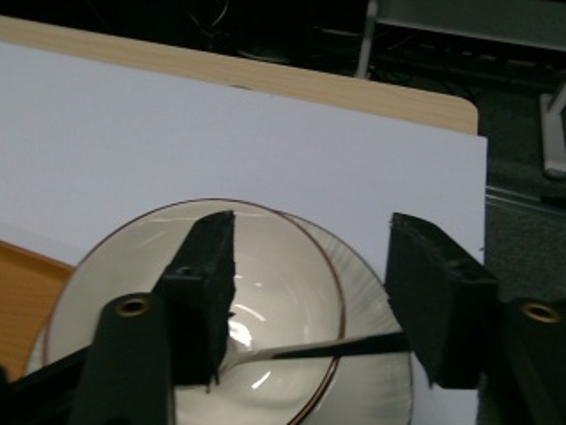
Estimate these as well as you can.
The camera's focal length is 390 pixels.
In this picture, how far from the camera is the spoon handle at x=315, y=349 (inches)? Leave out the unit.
5.7
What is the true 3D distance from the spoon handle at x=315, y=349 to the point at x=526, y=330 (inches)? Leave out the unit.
3.7
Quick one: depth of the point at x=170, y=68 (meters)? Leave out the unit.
0.453
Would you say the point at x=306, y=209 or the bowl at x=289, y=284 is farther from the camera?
point at x=306, y=209
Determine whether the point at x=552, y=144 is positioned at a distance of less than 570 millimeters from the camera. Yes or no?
No
